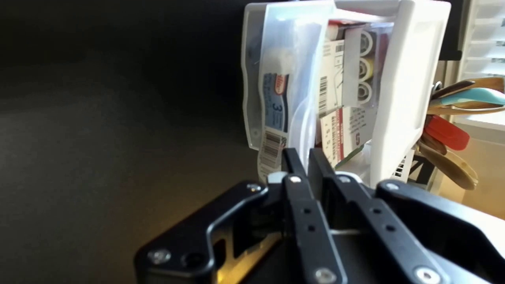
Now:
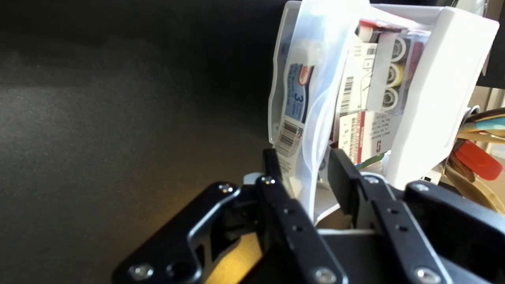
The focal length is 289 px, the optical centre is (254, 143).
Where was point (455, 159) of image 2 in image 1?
[426, 134]
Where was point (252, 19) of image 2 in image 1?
[214, 28]
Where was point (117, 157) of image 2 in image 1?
[93, 194]
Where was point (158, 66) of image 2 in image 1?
[123, 91]
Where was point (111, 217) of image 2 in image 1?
[96, 257]
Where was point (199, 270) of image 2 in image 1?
on the gripper
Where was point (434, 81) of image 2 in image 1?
[404, 70]
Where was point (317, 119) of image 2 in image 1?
[301, 127]
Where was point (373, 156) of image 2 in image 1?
[354, 149]
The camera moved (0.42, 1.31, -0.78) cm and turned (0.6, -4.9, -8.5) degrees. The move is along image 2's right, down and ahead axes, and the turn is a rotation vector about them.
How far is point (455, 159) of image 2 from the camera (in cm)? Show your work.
In image 1: (426, 134)
Lens distortion: small
Corrected for the turn = (426, 134) rotated by (-0.6, 4.9, 8.5) degrees = (460, 165)
Disparity in y = 165 - 159 = 6 px, too small to triangulate
Estimated depth ~ 56.3 cm
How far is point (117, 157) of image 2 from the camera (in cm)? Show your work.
In image 1: (93, 194)
Lens distortion: small
Corrected for the turn = (93, 194) rotated by (-0.6, 4.9, 8.5) degrees = (118, 173)
Disparity in y = 173 - 157 = 16 px
Pixels from centre = 173 - 143 = 30 px
Depth = (focal length * move down - pixels from centre * move ahead) / disparity = (289 * 1.31 - 30 * (-0.78)) / 16 = (378.59 - (-23.4)) / 16 = 401.99 / 16 = 25.1 cm
